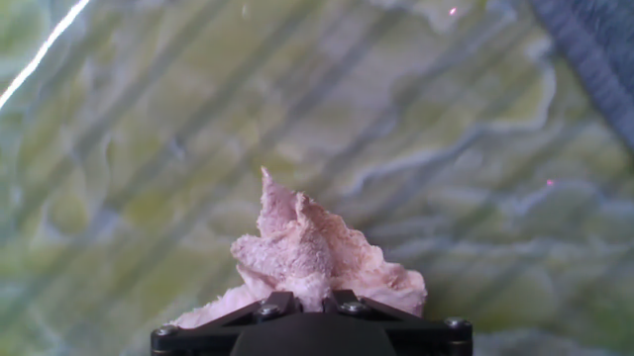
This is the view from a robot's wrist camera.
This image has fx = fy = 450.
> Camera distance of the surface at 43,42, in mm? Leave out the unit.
275
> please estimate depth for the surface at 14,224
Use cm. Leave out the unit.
28.9
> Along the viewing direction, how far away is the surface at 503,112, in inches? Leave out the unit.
10.2
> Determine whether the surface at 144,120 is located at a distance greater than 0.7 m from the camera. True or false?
False.
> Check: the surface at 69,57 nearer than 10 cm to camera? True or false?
False.
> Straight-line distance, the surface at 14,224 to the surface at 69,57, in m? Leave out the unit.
0.114
